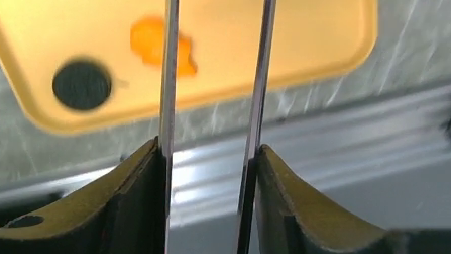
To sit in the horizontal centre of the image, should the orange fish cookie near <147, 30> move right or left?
Right.

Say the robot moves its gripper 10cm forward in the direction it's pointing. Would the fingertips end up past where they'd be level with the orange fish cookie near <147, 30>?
No.

